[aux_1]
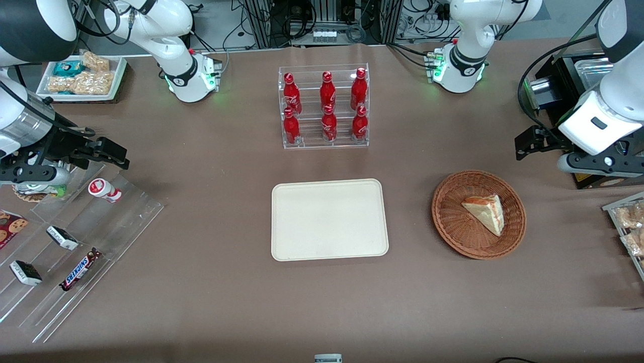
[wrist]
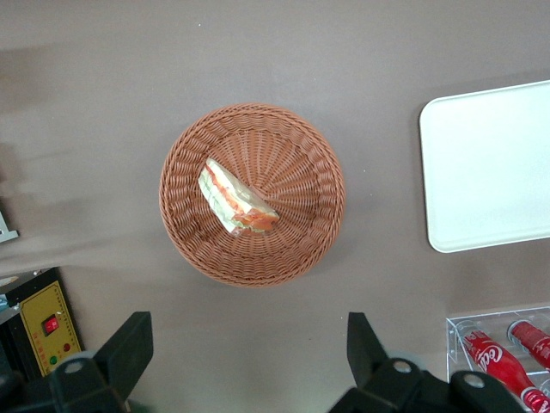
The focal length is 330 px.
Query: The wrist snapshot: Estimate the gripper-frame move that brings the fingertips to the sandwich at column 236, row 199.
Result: Left by 43 millimeters; up by 18 millimeters; forward by 310 millimeters
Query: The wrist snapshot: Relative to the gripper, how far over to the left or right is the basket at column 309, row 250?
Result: Right by 68 millimeters
